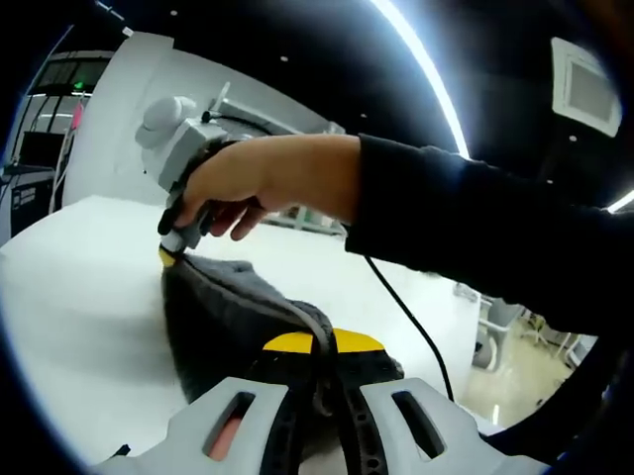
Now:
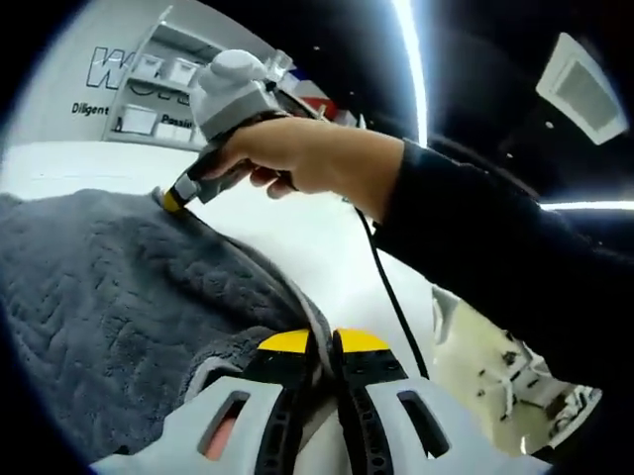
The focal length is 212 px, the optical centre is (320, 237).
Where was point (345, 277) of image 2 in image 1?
[424, 315]
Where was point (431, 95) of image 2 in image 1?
[470, 141]
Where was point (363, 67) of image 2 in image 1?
[406, 126]
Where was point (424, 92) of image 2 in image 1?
[464, 141]
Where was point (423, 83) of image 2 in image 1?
[461, 133]
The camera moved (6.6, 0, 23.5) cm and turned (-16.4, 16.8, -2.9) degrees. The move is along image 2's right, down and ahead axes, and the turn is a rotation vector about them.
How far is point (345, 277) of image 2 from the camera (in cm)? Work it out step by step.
Same point in image 1: (424, 315)
Lens distortion: too large to triangulate
Depth by eye ≈ 28.4 cm
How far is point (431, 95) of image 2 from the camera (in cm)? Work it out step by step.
Same point in image 1: (470, 141)
Lens distortion: too large to triangulate
Depth by eye ≈ 255.0 cm
